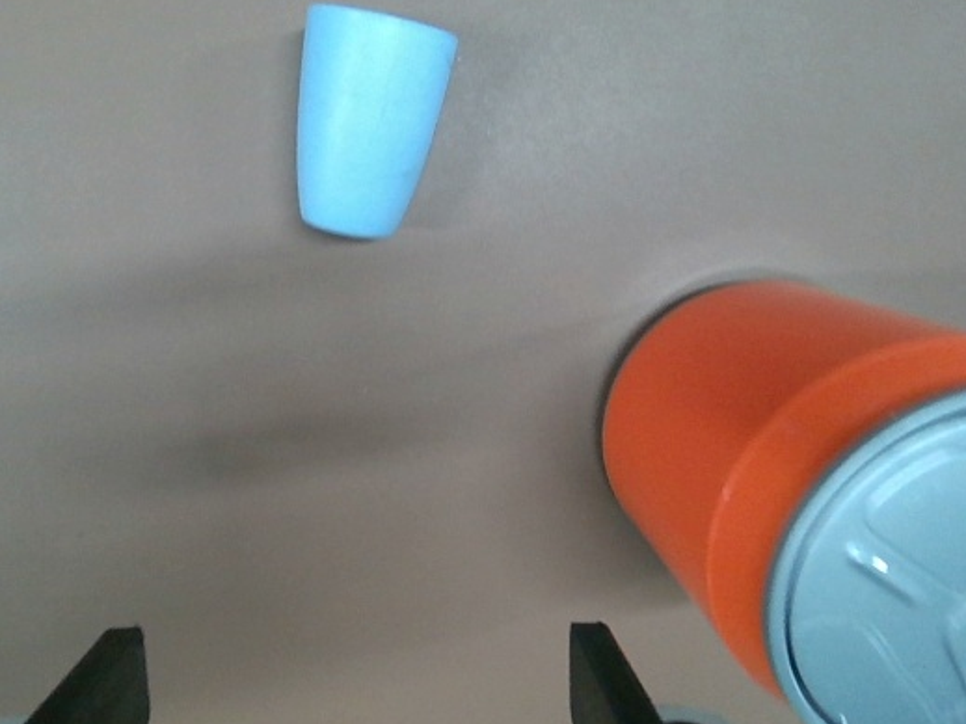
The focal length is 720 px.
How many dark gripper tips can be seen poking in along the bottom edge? Two gripper tips
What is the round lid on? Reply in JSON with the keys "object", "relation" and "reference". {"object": "round lid", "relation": "on", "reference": "orange container"}
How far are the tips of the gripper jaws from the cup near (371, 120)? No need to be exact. 10 inches
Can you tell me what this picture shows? A small light blue cup-shaped object and an orange container with a grey-blue lid are on a plain greyish surface, with dark gripper tips at the bottom edge.
